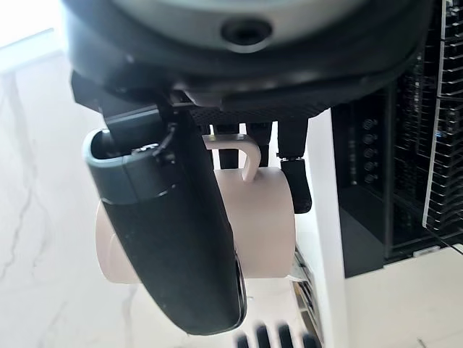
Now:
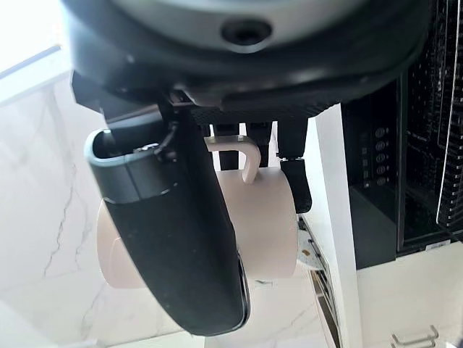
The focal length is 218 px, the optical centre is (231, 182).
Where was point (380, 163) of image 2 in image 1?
[368, 158]
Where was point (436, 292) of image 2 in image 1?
[424, 303]
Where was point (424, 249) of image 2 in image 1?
[412, 256]
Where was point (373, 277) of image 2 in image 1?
[361, 287]
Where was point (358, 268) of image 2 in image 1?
[346, 275]
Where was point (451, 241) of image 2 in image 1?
[440, 247]
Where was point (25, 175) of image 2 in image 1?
out of view
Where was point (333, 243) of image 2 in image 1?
[320, 248]
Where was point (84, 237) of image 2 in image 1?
[43, 247]
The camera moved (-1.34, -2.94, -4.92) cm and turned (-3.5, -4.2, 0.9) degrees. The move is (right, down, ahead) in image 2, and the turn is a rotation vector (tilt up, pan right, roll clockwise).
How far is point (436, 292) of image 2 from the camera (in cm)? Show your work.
In image 1: (424, 303)
Lens distortion: small
Without the rotation = (424, 303) rotated by (3.5, 4.2, -0.9) degrees = (449, 291)
Shift in x = 449 - 436 = 13 px
Pixels from centre = 449 - 231 = 218 px
Depth = (focal length * move right - pixels from centre * move ahead) / shift = (218 * (-1.34) - 218 * (-4.92)) / 13 = (-292.12 - (-1072.56)) / 13 = 780.44 / 13 = 60.0 cm
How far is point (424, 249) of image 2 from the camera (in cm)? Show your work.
In image 1: (412, 256)
Lens distortion: small
Without the rotation = (412, 256) rotated by (3.5, 4.2, -0.9) degrees = (438, 243)
Shift in x = 438 - 424 = 14 px
Pixels from centre = 438 - 231 = 207 px
Depth = (focal length * move right - pixels from centre * move ahead) / shift = (218 * (-1.34) - 207 * (-4.92)) / 14 = (-292.12 - (-1018.44)) / 14 = 726.32 / 14 = 51.9 cm
